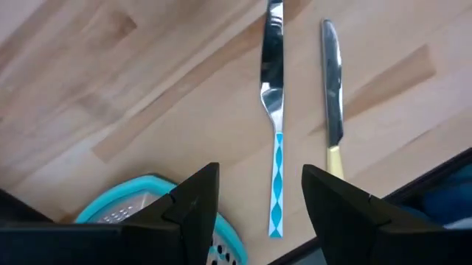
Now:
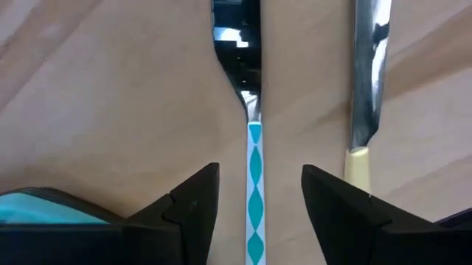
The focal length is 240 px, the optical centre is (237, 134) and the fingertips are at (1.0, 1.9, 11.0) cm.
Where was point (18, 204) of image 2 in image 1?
[151, 179]
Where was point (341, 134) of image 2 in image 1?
[323, 138]
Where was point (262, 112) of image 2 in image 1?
[283, 127]
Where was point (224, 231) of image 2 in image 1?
[255, 202]
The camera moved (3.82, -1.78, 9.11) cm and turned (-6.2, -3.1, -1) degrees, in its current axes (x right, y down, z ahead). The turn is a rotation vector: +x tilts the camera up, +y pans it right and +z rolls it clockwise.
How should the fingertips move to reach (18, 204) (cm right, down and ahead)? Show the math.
In image 1: (151, 179)
Lens distortion: small
With the camera's turn undone = (151, 179) rotated by (6.2, 3.1, 1) degrees = (166, 151)
Disparity in x = 166 − 18 = 148 px
Pixels from centre = 166 − 237 = -71 px
Depth = (focal length × move right − pixels from centre × move ahead) ÷ disparity = (240 × 3.82 − (-71) × 9.11) ÷ 148 = (916.8 − (-646.81)) ÷ 148 = 1563.61 ÷ 148 = 10.6 cm
Right of the camera ≈ -9.9 cm
Down from the camera ≈ 3.1 cm
From the fingertips = (right, down, depth) − fingertips = (-9.9, 3.1, 10.6) − (1.0, 1.9, 11.0) = (-10.9, 1.2, -0.4) cm
Would the fingertips close on that exact spot? no
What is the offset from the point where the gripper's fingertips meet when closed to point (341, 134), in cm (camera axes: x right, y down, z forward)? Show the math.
In image 1: (323, 138)
Lens distortion: small
With the camera's turn undone = (323, 138) rotated by (6.2, 3.1, 1) degrees = (338, 113)
Disparity in y = 113 − 134 = -21 px
Pixels from centre = 113 − 134 = -21 px
Depth = (focal length × move down − pixels from centre × move ahead) ÷ disparity = (240 × (-1.78) − (-21) × 9.11) ÷ (-21) = (-427.2 − (-191.31)) ÷ (-21) = -235.89 ÷ (-21) = 11.2 cm
Right of the camera = (x − centre x) × depth ÷ focal length = (341 − 237) × 11.2 ÷ 240 = 4.9 cm
Down from the camera = (y − centre y) × depth ÷ focal length = (134 − 134) × 11.2 ÷ 240 = 0.0 cm
From the fingertips = (right, down, depth) − fingertips = (4.9, 0.0, 11.2) − (1.0, 1.9, 11.0) = (3.9, -1.9, 0.2) cm
Would the fingertips close on that exact spot? maybe
